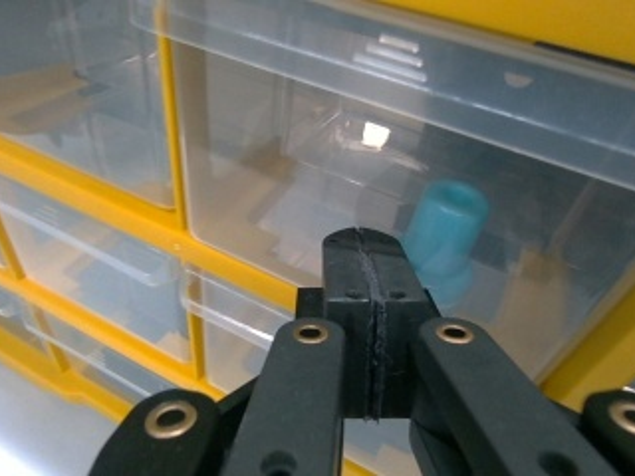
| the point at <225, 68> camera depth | 11.1 cm |
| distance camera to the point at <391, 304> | 8.2 cm |
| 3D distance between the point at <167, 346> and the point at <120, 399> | 11.5 cm |
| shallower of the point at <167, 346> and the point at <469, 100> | the point at <469, 100> |
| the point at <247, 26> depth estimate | 9.0 cm |
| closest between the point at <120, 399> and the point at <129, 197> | the point at <129, 197> |
